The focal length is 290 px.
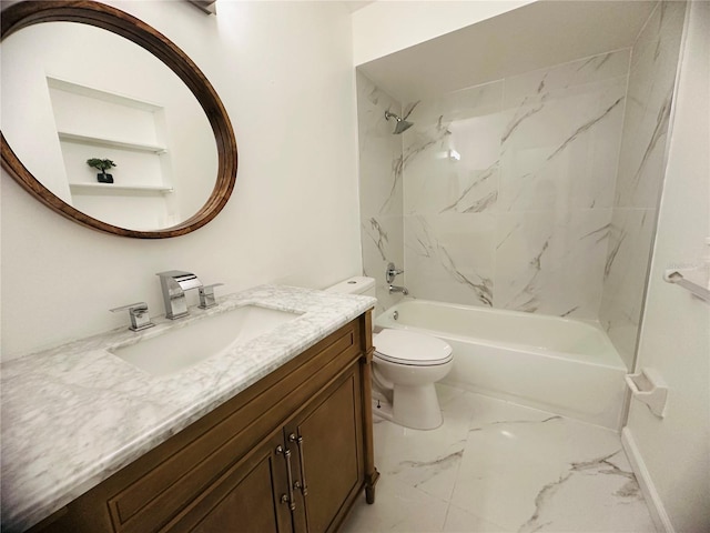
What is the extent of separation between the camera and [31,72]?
696 mm

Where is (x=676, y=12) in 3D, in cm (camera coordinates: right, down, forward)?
(133, -105, 119)

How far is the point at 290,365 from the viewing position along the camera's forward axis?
0.71 metres

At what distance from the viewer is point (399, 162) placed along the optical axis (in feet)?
8.18

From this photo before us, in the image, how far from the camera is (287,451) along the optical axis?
723 mm

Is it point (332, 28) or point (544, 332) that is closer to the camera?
point (332, 28)

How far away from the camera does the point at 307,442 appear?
793 millimetres

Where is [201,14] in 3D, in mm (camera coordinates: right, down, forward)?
(-541, -884, 1010)

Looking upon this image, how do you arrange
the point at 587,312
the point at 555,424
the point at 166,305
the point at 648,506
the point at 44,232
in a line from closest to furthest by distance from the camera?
the point at 44,232 → the point at 166,305 → the point at 648,506 → the point at 555,424 → the point at 587,312

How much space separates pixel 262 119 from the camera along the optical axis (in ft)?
4.05

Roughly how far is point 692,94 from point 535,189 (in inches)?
40.3

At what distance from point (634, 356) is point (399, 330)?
116 cm

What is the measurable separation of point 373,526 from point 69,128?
1.62 m

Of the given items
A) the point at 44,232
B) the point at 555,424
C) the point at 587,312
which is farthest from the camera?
the point at 587,312

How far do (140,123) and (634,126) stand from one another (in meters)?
2.39

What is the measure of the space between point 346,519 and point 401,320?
1534 mm

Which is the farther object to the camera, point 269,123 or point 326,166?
point 326,166

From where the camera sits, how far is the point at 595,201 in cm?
192

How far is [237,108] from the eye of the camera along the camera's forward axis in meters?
1.14

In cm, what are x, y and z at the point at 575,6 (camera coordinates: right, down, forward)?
(102, -120, 132)

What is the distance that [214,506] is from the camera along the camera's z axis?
1.86 ft

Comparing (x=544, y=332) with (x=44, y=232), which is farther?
(x=544, y=332)

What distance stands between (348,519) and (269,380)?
0.88m
